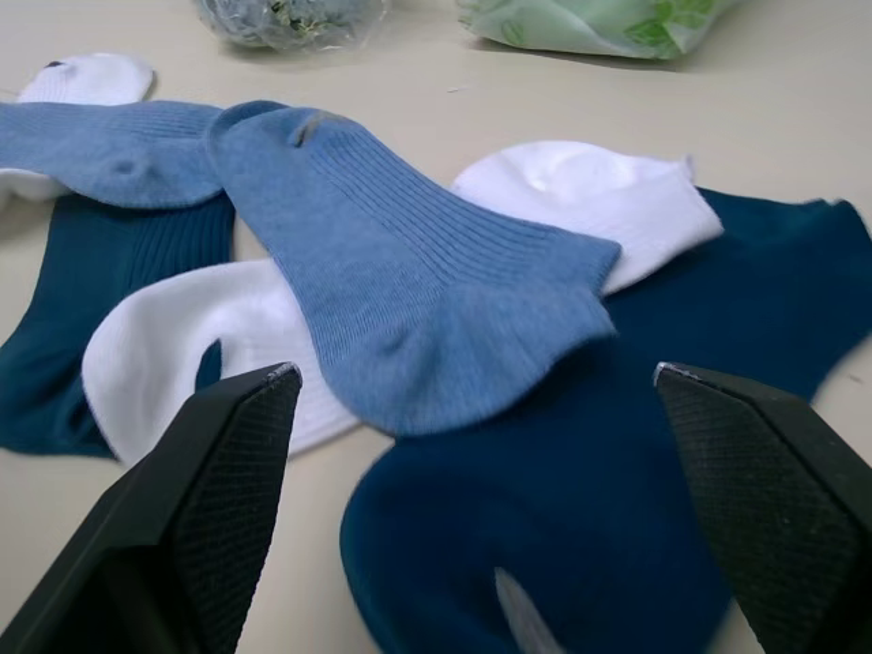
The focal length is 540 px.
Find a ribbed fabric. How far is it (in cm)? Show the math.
Location: (141, 361)
Opposite edges: (99, 427), (307, 330)
Size in pixels = sqrt((307 - 99)**2 + (427 - 330)**2) = 230 px
Real size ~ 6.3 cm
Distance = focal length * real size / size in pixels = 540 * 6.3 / 230 = 14.8 cm
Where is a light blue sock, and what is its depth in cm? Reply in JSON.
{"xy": [134, 156], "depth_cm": 24.8}
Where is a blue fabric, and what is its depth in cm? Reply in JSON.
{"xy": [562, 493], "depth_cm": 12.6}
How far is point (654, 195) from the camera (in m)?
0.196
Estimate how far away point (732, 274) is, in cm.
17.4
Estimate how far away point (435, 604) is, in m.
0.108
